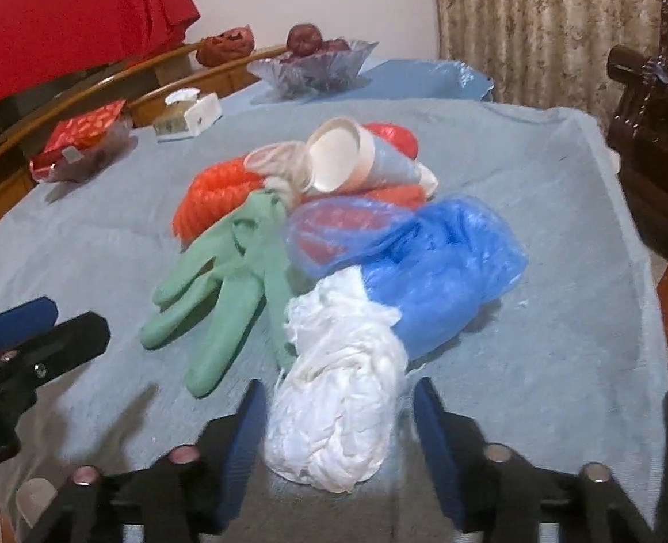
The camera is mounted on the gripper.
1. Does the camera see the spot near 339,397 at a greater distance than the spot at pixel 298,147? (Y/N)
N
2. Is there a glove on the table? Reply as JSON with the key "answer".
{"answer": "yes"}
3. Roughly how far is the spot near 339,397 from the spot at pixel 502,386 in the actual scene?
approx. 8.0 cm
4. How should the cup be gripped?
Gently, to avoid crushing it
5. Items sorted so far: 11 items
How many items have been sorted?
So far, 11 items have been sorted.
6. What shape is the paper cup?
A tapered cylinder
